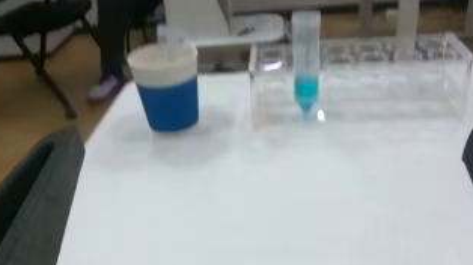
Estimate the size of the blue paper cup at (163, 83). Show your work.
Actual span ≈ 9.7 cm
Edges: (162, 45), (165, 131)
Span in pixels = √((165 − 162)² + (131 − 45)²) = 86 px
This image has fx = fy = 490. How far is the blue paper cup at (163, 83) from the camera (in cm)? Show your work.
Depth = focal length × actual span ÷ span in pixels = 490 × 9.7 ÷ 86 = 55.3 cm
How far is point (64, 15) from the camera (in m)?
2.304
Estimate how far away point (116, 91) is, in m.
2.538
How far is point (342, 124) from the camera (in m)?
0.554
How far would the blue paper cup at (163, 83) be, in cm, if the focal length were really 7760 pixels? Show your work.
Depth = focal length × actual span ÷ span in pixels = 7760 × 9.7 ÷ 86 = 875.3 cm
